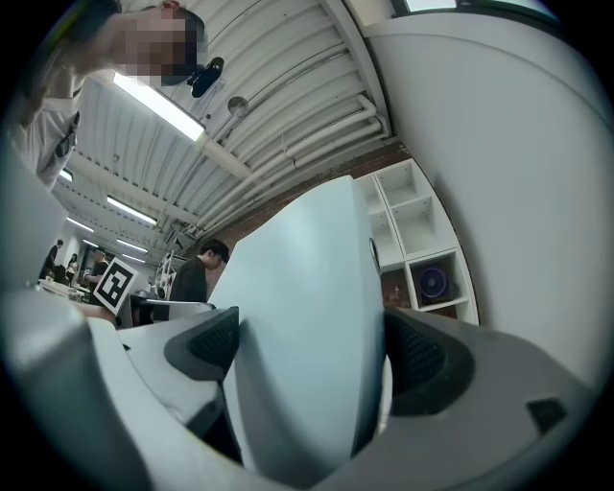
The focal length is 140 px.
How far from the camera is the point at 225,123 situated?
135.9 centimetres

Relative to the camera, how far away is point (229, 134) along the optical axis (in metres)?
1.53

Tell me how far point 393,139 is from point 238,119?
1895mm

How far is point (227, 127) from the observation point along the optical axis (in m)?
1.41

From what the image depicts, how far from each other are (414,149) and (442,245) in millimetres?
1051

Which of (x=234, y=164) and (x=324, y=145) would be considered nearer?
(x=324, y=145)

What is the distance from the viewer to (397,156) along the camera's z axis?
127.3cm

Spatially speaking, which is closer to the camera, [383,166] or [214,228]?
[383,166]

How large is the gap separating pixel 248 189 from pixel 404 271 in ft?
7.05

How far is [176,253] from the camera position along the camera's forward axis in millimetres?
3074

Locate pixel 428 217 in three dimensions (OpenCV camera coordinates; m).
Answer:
(0.861, -0.170, 0.851)

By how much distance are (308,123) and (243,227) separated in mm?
1871

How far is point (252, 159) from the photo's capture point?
1948 millimetres

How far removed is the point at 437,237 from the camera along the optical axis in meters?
0.76

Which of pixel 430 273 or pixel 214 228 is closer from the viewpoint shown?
pixel 430 273

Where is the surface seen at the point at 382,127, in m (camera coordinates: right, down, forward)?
(0.761, -1.163, 1.152)

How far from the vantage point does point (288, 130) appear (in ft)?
5.24
